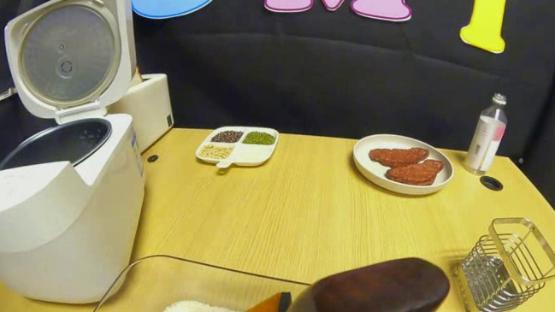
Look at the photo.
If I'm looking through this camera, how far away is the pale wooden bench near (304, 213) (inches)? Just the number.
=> 16
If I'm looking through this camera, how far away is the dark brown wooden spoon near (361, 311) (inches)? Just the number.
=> 2
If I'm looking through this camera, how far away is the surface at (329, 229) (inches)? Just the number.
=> 15
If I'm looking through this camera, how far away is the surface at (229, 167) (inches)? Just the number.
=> 21
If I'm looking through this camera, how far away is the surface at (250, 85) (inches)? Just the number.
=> 28
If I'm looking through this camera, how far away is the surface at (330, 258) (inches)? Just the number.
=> 13
